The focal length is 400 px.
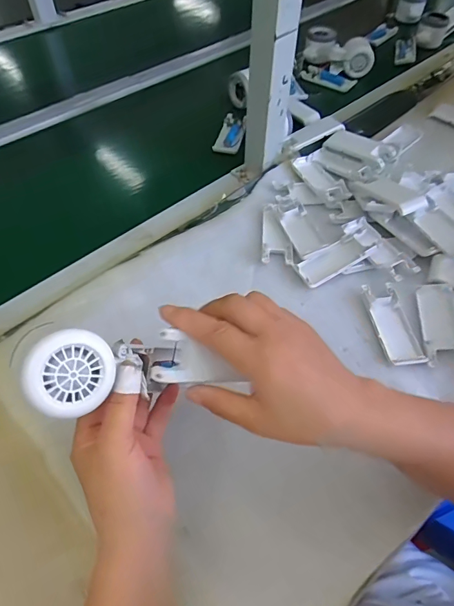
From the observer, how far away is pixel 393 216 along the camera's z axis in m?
0.528

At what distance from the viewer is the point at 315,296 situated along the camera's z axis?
18.51 inches

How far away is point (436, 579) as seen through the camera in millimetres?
414

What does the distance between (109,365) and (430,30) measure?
3.308 ft

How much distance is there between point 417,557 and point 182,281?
40.4cm

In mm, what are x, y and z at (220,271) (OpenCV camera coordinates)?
(-8, -39, 503)

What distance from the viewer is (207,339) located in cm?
27.0

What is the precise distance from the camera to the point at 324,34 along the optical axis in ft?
2.719

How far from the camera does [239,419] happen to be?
0.271 m

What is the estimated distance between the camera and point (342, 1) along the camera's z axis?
1.159 metres

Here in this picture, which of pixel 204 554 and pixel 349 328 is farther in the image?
pixel 349 328

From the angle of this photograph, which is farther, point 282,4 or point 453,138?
point 453,138

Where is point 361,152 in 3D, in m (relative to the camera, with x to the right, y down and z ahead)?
(0.200, -0.223, 0.602)

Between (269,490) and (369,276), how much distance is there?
0.898 ft

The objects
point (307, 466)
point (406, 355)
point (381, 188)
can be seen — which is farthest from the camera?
point (381, 188)

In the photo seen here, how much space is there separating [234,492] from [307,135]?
548 mm

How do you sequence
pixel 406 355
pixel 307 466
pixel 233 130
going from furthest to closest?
1. pixel 233 130
2. pixel 406 355
3. pixel 307 466

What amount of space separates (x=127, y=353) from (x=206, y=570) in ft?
0.607

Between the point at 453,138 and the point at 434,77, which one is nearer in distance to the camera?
the point at 453,138

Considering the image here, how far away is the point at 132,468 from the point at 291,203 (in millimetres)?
403

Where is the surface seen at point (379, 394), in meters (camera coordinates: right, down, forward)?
(0.105, 0.063, 0.279)

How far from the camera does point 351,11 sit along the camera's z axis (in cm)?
115.9

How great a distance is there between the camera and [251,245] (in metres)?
0.517
